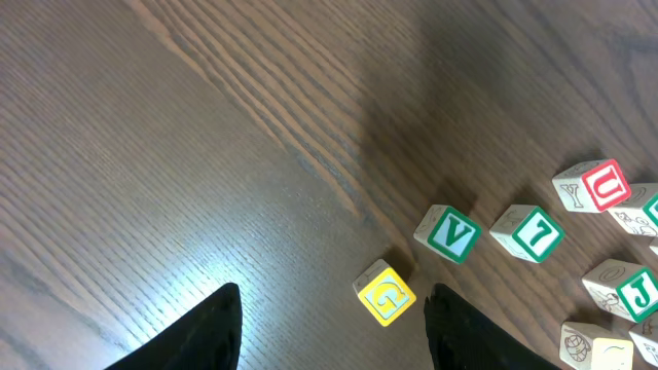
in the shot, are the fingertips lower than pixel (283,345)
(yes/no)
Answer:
No.
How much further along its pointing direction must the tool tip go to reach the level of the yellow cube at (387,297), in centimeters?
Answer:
Counting only the direction the gripper points, the yellow cube at (387,297) is ahead of the jaw tips by 9.8 cm.
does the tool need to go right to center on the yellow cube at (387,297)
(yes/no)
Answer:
yes
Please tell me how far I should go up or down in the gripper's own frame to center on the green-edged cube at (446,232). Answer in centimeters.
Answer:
The up/down offset of the green-edged cube at (446,232) from the tool axis, in the tool frame, is 5.7 cm down.
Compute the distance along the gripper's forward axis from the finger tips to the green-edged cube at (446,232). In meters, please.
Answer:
Depth-wise, along the approach, the green-edged cube at (446,232) lies in front of the fingers by 0.120 m.
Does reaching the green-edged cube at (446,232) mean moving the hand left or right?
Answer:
For alignment with the green-edged cube at (446,232), the direction of travel is right.
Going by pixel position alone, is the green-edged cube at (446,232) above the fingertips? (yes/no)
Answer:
Yes.
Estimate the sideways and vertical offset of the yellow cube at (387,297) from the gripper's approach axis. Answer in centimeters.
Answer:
To center the yellow cube at (387,297) on the tool axis, the gripper moves 3.8 cm right and 9.4 cm down.
